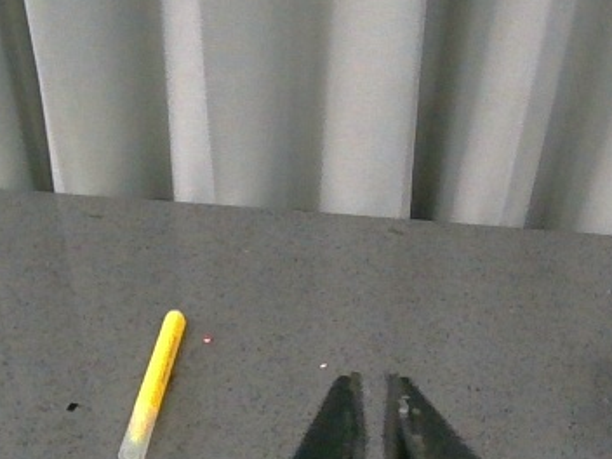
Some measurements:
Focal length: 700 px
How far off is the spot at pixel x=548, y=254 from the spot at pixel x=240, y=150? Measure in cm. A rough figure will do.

Approx. 30 centimeters

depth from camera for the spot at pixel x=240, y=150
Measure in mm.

Approx. 659 millimeters

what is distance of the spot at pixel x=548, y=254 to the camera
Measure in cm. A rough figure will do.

Approx. 63 centimeters

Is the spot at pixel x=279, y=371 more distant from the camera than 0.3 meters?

Yes

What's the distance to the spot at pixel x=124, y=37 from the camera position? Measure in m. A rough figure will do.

Approx. 0.63 meters

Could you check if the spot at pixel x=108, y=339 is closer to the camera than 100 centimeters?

Yes

